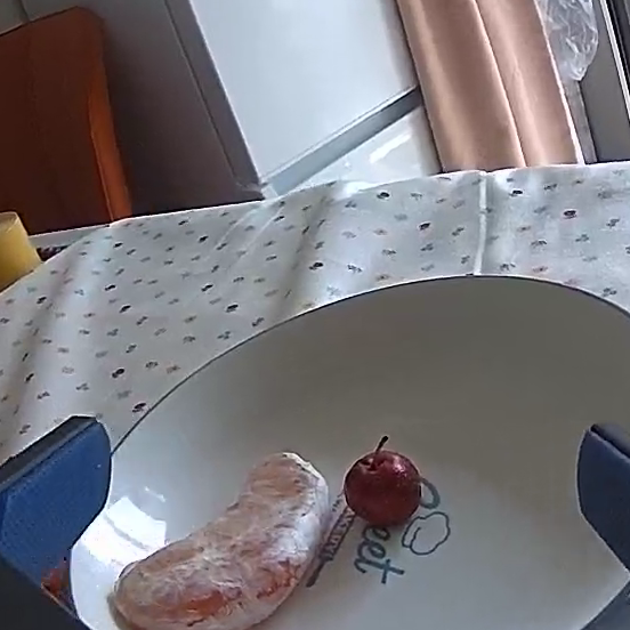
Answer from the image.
### Grasp planning: width of the small red fruit? [cm] Leave out the unit.
2.5

### Depth estimate for the peeled segment, please. [cm] Leave out the unit.
23.9

### Is the small red fruit or is the white plate the farther one from the camera?
white plate

